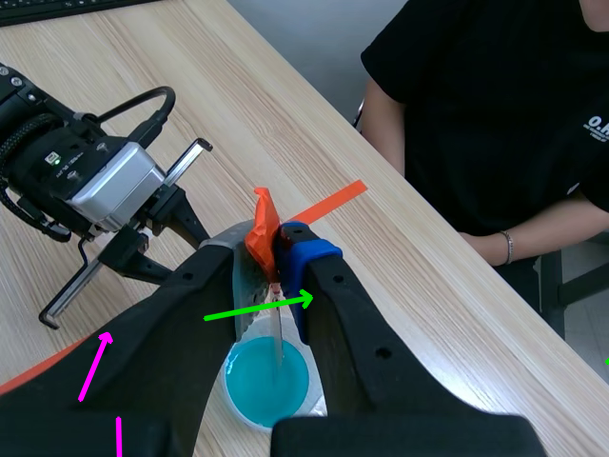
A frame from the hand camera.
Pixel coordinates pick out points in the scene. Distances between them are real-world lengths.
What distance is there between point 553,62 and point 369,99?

305 millimetres

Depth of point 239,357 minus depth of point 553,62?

-146 millimetres

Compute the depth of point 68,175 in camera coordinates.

219 millimetres

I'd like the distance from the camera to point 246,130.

545 millimetres

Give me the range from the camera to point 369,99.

719 millimetres

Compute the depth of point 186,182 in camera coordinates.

481 millimetres

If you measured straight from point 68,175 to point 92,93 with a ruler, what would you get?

378 millimetres

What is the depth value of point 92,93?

522 millimetres

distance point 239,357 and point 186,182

236 millimetres

